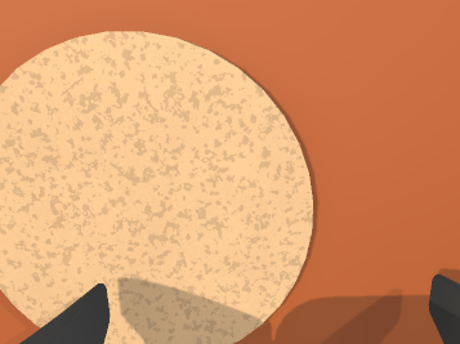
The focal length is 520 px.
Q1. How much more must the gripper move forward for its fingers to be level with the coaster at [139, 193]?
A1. The coaster is 0.8 cm ahead.

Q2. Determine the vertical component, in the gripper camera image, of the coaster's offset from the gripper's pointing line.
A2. 2.9 cm up in the tool frame.

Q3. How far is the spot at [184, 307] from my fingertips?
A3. The fingertips are 2.8 cm from the spot at [184, 307].

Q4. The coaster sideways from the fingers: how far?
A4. 3.7 cm to the left to line up with the coaster.

